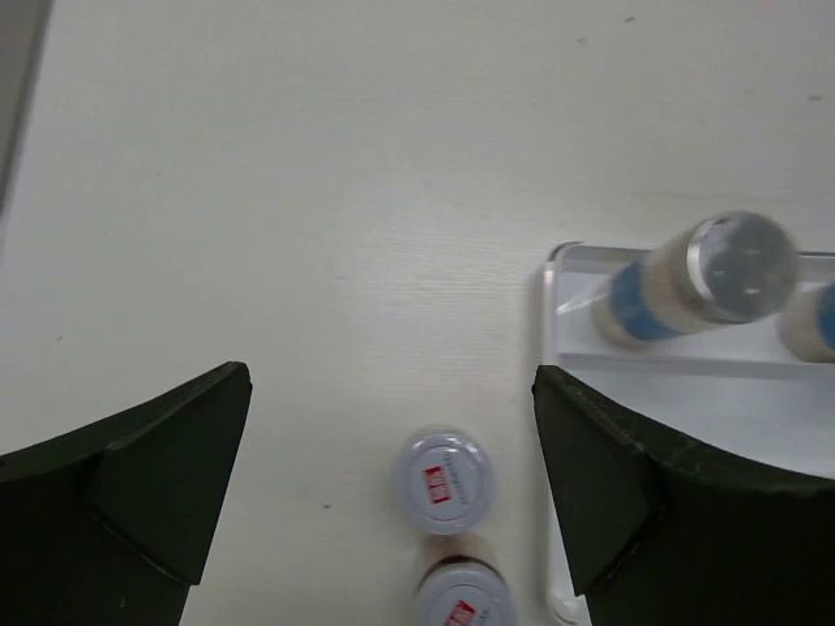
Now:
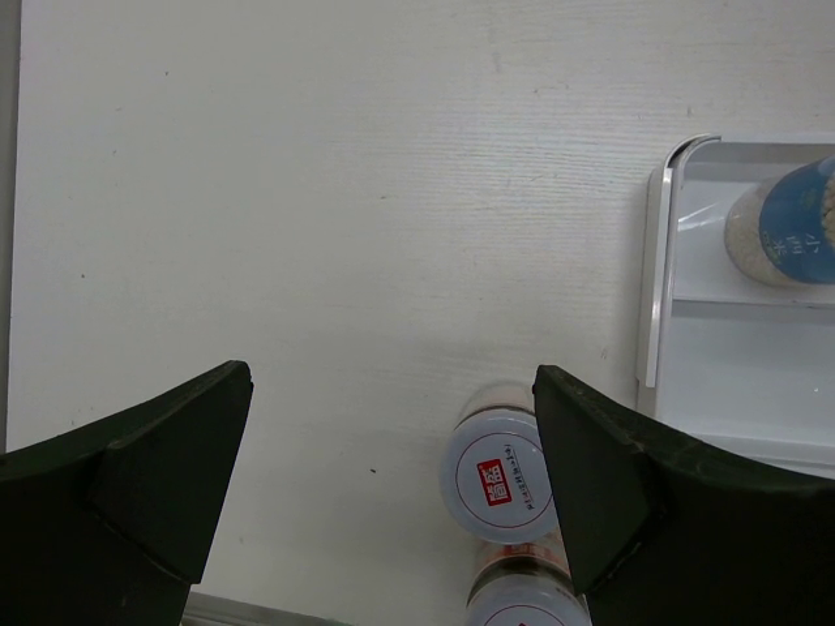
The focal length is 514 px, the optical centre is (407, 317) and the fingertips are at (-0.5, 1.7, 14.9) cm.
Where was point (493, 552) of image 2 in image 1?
[436, 542]
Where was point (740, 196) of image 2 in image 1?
[599, 283]
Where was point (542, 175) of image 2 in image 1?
[462, 265]
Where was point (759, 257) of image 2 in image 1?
[614, 324]
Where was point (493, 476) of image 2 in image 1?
[436, 480]
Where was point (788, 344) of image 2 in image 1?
[640, 388]
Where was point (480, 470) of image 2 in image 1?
[426, 475]
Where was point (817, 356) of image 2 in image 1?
[660, 396]
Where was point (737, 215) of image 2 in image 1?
[599, 297]
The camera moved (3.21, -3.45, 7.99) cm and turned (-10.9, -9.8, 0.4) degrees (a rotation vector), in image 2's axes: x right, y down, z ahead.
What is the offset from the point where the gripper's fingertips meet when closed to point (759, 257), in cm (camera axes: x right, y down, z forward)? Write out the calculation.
Match in image 1: (614, 324)
Lens distortion: small
Without the rotation = (614, 324) rotated by (10.9, 9.8, -0.4) degrees = (729, 219)
Parallax in y = 219 - 257 = -38 px
Pixels from centre = 219 - 317 = -98 px
Depth = (focal length * move down - pixels from centre * move ahead) / parallax = (514 * (-3.45) - (-98) * 7.99) / (-38) = (-1773.3 - (-783.02)) / (-38) = -990.28 / (-38) = 26.1 cm
Right of the camera: about 18.2 cm
Down from the camera: about -3.1 cm
Offset = (right, down, depth) - fingertips = (18.2, -3.1, 26.1) - (-0.5, 1.7, 14.9) = (18.7, -4.8, 11.2) cm
Between the fingers? no
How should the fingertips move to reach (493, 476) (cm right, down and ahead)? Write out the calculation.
Match in image 1: (436, 480)
Lens distortion: small
Without the rotation = (436, 480) rotated by (10.9, 9.8, -0.4) degrees = (524, 379)
Parallax in y = 379 - 476 = -97 px
Pixels from centre = 379 - 317 = 62 px
Depth = (focal length * move down - pixels from centre * move ahead) / parallax = (514 * (-3.45) - 62 * 7.99) / (-97) = (-1773.3 - 495.38) / (-97) = -2268.68 / (-97) = 23.4 cm
Right of the camera = (x - centre x) * depth / focal length = (493 - 407) * 23.4 / 514 = 3.9 cm
Down from the camera = (y - centre y) * depth / focal length = (476 - 317) * 23.4 / 514 = 7.2 cm
Offset = (right, down, depth) - fingertips = (3.9, 7.2, 23.4) - (-0.5, 1.7, 14.9) = (4.4, 5.5, 8.5) cm
Between the fingers? no
